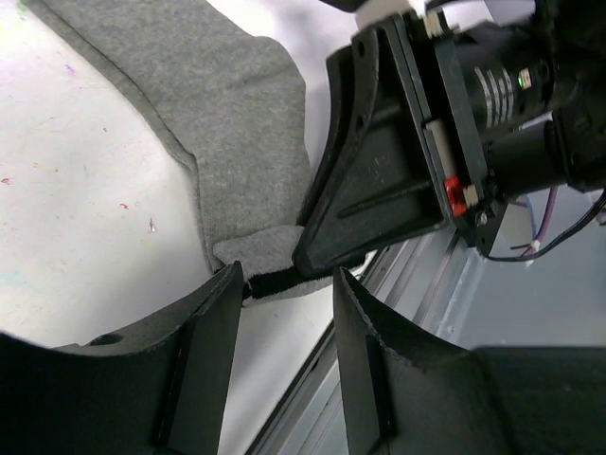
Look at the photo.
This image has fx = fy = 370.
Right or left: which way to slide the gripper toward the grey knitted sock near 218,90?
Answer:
left
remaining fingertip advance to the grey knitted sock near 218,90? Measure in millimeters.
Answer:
about 111 mm
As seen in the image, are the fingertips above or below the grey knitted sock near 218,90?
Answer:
below
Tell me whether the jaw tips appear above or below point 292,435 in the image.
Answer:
above
